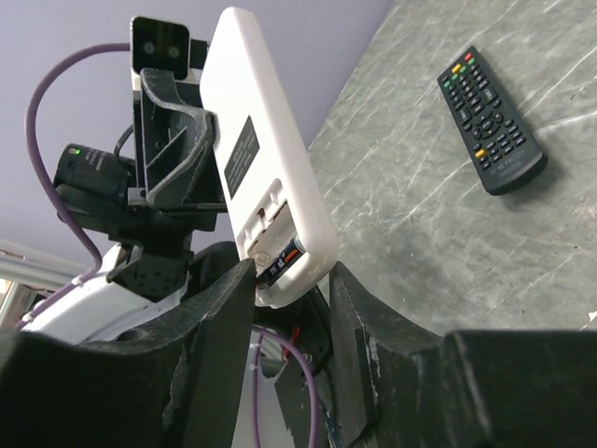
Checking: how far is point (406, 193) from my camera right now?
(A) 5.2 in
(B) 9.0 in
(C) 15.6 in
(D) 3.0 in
C
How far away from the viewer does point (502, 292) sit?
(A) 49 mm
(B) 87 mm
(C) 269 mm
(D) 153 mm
C
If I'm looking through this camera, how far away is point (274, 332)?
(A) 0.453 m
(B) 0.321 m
A
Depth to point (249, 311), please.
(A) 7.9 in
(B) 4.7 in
B
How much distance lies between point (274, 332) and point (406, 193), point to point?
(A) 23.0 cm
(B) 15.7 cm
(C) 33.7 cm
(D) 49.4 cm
A
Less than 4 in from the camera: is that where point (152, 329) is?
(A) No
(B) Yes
B
